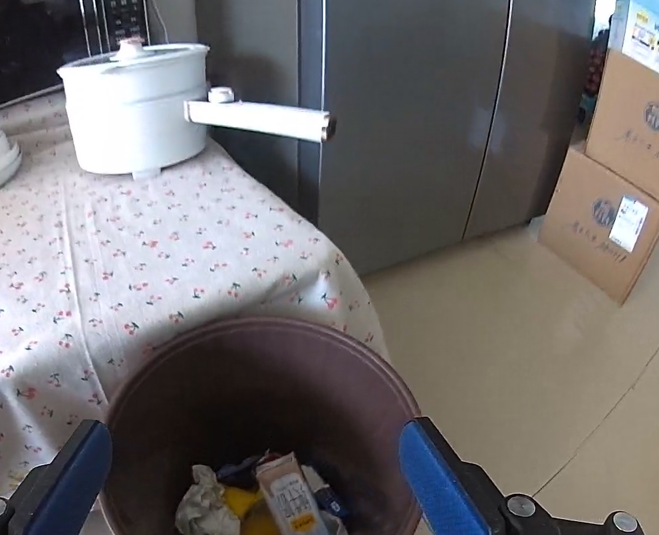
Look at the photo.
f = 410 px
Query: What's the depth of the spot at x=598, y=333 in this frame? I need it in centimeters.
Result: 81.1 centimeters, roughly.
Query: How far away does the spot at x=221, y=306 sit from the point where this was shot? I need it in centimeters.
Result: It's about 34.4 centimeters away.
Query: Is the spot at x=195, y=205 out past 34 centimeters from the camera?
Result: yes
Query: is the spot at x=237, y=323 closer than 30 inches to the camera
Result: yes
